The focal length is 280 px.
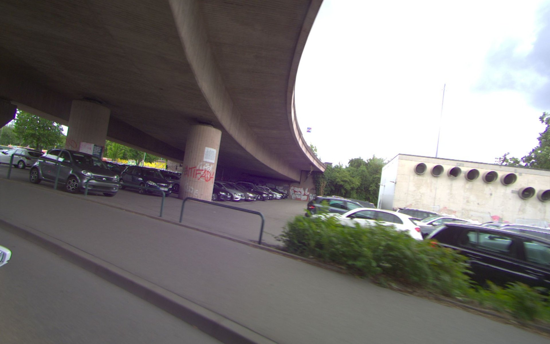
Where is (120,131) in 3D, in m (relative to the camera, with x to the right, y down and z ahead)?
(-18.67, -5.56, 33.88)

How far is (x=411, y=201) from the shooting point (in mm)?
28131

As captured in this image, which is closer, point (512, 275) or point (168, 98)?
point (512, 275)

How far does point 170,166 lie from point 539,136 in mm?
63126

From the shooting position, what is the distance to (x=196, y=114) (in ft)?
53.4

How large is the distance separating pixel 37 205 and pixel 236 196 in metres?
16.9

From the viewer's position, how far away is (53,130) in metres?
39.8

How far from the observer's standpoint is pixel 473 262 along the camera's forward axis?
5.58 meters

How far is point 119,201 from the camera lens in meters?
10.8

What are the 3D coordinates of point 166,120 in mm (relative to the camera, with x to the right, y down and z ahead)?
(-7496, -3889, 19329)

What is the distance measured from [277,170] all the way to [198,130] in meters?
21.6

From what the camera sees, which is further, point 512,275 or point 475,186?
point 475,186

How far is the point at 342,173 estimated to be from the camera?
164 feet

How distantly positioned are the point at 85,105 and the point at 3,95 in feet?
30.7

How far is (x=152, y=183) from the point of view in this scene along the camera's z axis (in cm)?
1547

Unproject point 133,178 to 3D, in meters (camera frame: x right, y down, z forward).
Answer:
(-8.20, -0.07, 16.28)

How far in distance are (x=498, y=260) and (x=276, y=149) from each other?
28.5 metres

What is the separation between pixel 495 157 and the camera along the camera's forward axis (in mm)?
43234

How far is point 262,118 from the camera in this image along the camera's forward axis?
2219 cm

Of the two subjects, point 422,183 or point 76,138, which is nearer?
point 76,138

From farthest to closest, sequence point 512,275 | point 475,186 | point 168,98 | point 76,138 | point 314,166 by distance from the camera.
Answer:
point 314,166
point 475,186
point 76,138
point 168,98
point 512,275

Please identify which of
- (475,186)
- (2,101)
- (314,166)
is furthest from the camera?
(314,166)

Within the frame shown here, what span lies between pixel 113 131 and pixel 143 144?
5677 millimetres
